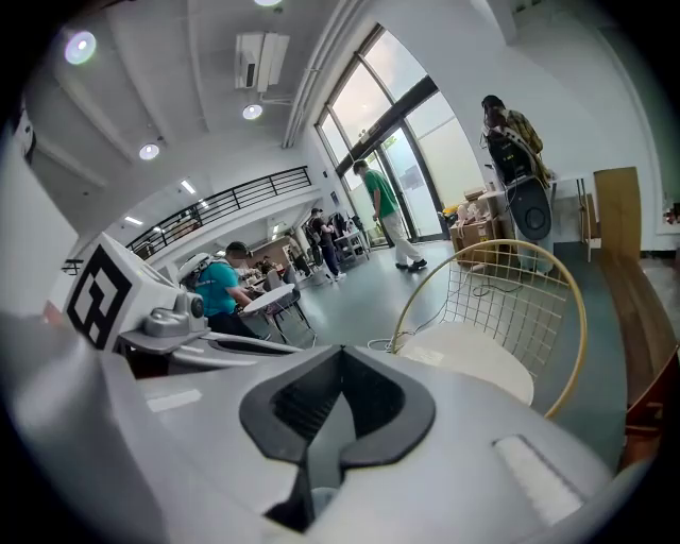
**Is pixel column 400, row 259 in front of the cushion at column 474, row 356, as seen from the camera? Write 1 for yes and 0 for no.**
0

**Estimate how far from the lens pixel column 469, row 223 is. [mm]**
1480 mm.

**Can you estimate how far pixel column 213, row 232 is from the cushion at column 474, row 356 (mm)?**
5597 mm.

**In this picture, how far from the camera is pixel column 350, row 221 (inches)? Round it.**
161 in.

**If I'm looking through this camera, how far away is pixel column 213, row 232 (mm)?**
3877 mm.

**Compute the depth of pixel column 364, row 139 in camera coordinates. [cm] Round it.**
295 cm.

